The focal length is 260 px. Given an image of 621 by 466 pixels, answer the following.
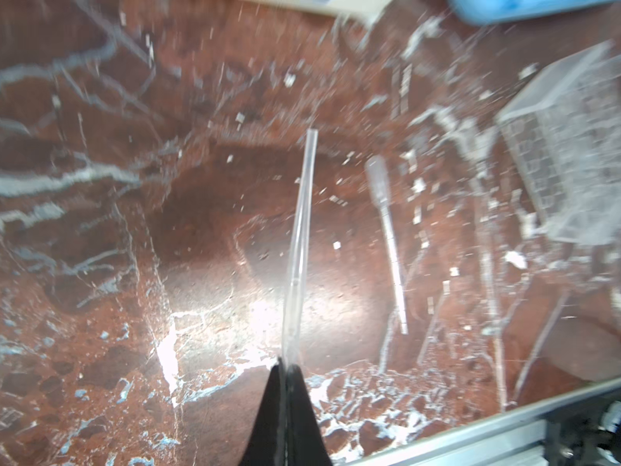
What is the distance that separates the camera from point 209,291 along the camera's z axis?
17.4cm

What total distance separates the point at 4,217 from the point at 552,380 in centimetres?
49.6

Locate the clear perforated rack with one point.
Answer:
(576, 161)

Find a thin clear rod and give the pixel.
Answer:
(302,226)

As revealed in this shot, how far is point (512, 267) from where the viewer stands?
0.889 feet

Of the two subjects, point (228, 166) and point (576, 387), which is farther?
point (576, 387)

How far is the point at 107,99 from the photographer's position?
0.14 meters

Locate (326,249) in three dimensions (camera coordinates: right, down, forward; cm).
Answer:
(1.1, 1.1, 20.1)

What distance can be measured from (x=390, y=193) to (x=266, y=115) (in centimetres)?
11.1

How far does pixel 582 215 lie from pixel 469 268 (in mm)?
109

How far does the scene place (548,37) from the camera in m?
0.25

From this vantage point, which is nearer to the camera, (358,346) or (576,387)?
(358,346)

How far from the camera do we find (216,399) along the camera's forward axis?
0.18 m

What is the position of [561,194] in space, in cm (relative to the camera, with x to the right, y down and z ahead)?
(22.4, -3.2, 25.8)

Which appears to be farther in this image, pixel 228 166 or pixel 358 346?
pixel 358 346

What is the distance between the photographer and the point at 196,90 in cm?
15.8

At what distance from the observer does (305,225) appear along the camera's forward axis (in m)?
0.19

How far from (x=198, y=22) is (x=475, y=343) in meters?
0.33

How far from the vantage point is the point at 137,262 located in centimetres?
15.7
